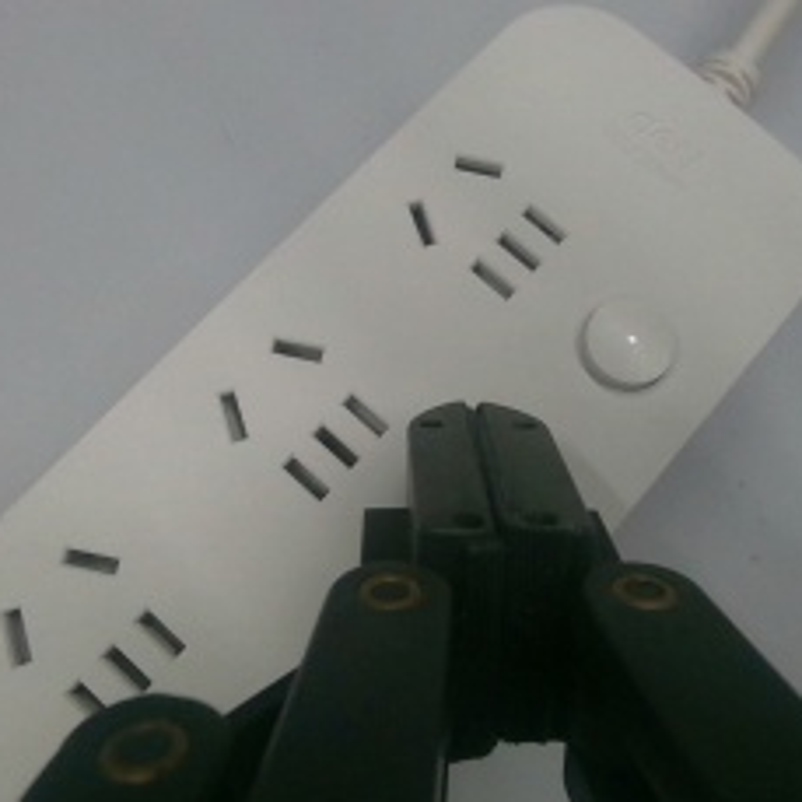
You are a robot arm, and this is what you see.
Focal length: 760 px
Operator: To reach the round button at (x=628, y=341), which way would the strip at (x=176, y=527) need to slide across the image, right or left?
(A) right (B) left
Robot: A
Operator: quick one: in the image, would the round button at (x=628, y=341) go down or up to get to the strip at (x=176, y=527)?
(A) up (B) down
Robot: B
